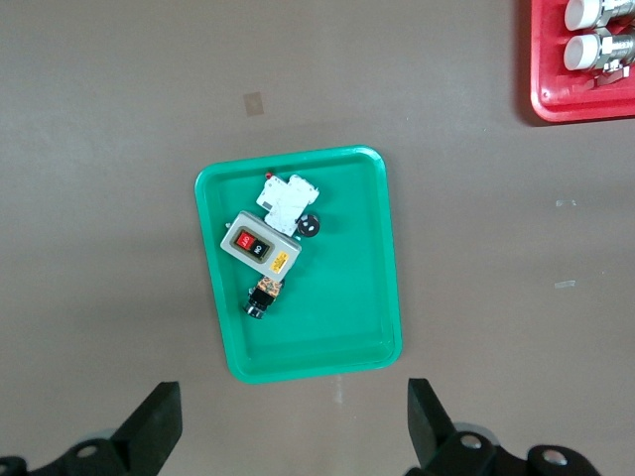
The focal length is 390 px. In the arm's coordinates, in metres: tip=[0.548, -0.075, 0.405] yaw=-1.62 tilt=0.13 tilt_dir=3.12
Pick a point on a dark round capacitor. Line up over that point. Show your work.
Dark round capacitor: at (308, 223)
Going straight down, the gripper lands at: (311, 231)
Gap right in the image ~ -0.005 m
Gap up in the image ~ 0.012 m
Image right, in the arm's axes = (cos(yaw), sin(yaw)) = (cos(-1.62), sin(-1.62)) = (-0.049, -0.999)
Image up, in the arm's axes = (-sin(yaw), cos(yaw)) = (0.999, -0.049)
Move = gap right * image right + gap up * image up = -0.005 * (-0.049, -0.999) + 0.012 * (0.999, -0.049) = (0.012, 0.004) m
Target = tip + move = (0.548, -0.075) + (0.012, 0.004) = (0.560, -0.071) m
Length of the move = sqrt(0.012**2 + 0.004**2) = 0.013 m
Lined up before moving (within 0.02 m)? 0.013 < 0.02, so yes
